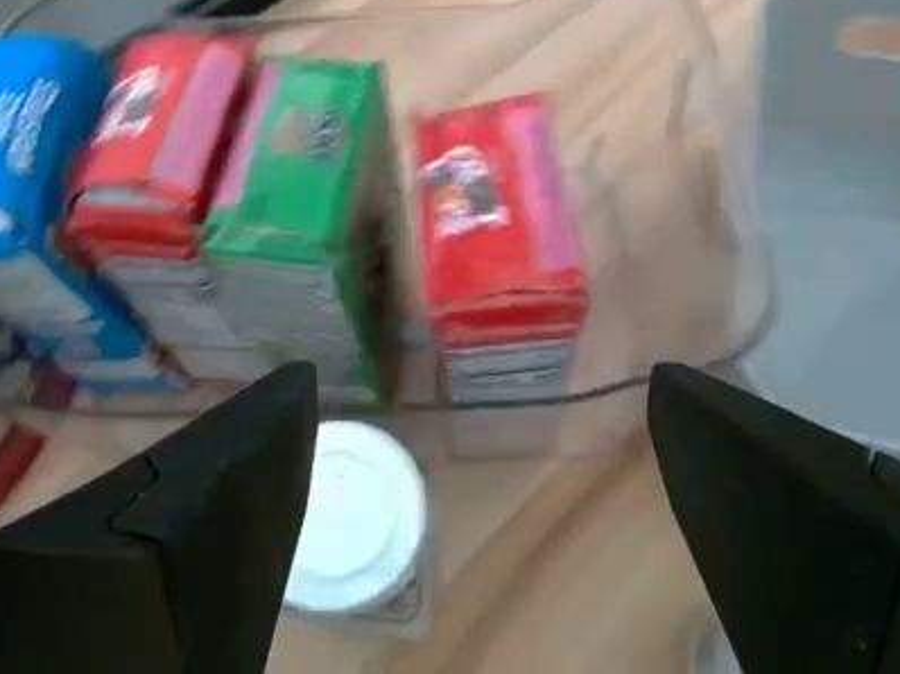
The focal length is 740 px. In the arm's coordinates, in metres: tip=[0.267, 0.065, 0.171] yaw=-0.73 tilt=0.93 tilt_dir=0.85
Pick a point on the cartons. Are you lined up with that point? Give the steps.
Cartons: at (315, 222)
Going straight down, the gripper lands at: (455, 607)
Error right in the image ~ -0.039 m
Error up in the image ~ 0.075 m
Image right, in the arm's axes = (cos(yaw), sin(yaw)) = (cos(-0.73), sin(-0.73)) = (0.745, -0.667)
Image up, in the arm's axes = (-sin(yaw), cos(yaw)) = (0.667, 0.745)
Move = error right * image right + error up * image up = -0.039 * (0.745, -0.667) + 0.075 * (0.667, 0.745) = (0.021, 0.082) m
Goal = tip + move = (0.267, 0.065) + (0.021, 0.082) = (0.288, 0.147) m
Length of the move = sqrt(0.021**2 + 0.082**2) = 0.085 m
Lined up (within 0.02 m)? 0.085 >= 0.02, so no
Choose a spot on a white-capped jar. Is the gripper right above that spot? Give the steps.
White-capped jar: at (347, 521)
Going straight down, the gripper lands at: (455, 607)
Error right in the image ~ -0.028 m
Error up in the image ~ 0.003 m
Image right, in the arm's axes = (cos(yaw), sin(yaw)) = (cos(-0.73), sin(-0.73)) = (0.745, -0.667)
Image up, in the arm's axes = (-sin(yaw), cos(yaw)) = (0.667, 0.745)
Move = error right * image right + error up * image up = -0.028 * (0.745, -0.667) + 0.003 * (0.667, 0.745) = (-0.019, 0.021) m
Goal = tip + move = (0.267, 0.065) + (-0.019, 0.021) = (0.248, 0.086) m
Length of the move = sqrt((-0.019)**2 + 0.021**2) = 0.028 m
Lined up (within 0.02 m)? 0.028 >= 0.02, so no
